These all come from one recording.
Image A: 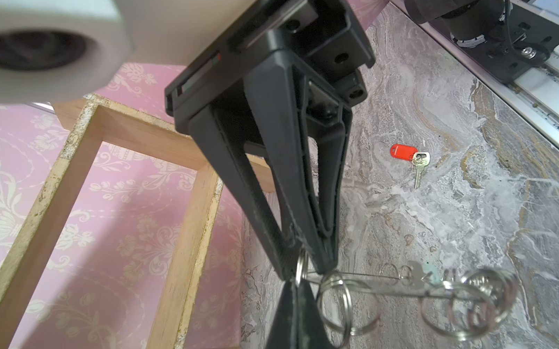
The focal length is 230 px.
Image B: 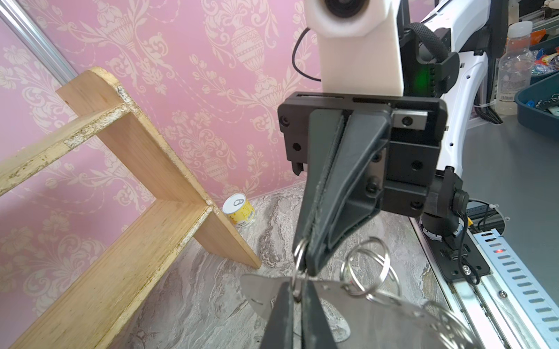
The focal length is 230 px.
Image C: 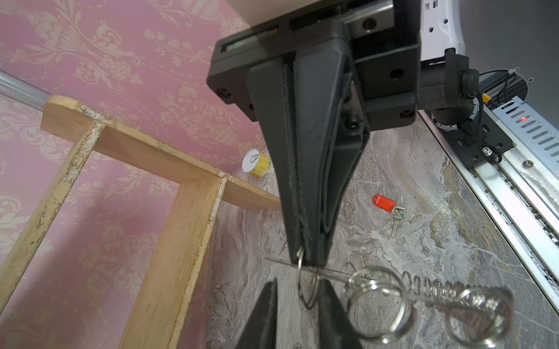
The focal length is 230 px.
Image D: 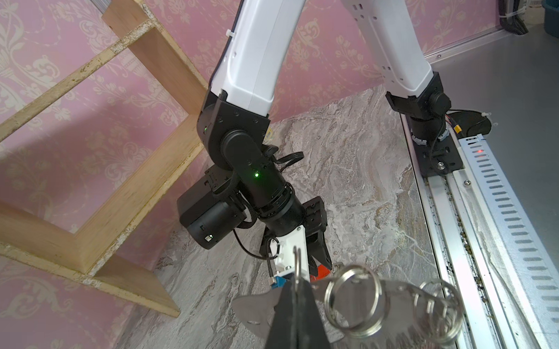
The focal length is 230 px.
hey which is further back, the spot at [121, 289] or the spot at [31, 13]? The spot at [31, 13].
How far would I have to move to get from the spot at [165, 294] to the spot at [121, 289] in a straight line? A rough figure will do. Approx. 159 millimetres.
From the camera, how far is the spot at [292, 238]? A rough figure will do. Approx. 312 millimetres.
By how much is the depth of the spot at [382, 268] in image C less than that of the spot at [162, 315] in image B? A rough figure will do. 218 millimetres.
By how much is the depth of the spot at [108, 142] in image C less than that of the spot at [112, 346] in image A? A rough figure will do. 104 millimetres.
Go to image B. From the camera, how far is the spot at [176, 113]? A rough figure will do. Approx. 705 millimetres.
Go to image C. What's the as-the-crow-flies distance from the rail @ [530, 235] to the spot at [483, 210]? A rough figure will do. Approx. 57 millimetres.
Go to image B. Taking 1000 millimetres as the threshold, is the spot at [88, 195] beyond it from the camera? No.
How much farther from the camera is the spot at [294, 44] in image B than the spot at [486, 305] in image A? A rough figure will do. 336 millimetres.
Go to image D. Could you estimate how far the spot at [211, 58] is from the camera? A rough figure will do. Approx. 797 millimetres.
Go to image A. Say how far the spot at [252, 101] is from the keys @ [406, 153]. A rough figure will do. Approx. 344 millimetres.
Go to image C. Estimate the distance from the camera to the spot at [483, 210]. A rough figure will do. Approx. 334 millimetres.
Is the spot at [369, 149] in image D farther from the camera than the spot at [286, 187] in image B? No.
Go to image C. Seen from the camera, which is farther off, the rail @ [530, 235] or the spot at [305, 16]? The rail @ [530, 235].
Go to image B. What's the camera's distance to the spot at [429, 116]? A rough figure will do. Approx. 127 millimetres.
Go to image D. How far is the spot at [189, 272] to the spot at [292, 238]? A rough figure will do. Approx. 424 millimetres.
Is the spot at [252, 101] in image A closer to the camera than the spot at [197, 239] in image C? Yes.
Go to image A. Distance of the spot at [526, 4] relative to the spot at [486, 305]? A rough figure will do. Approx. 352 millimetres.
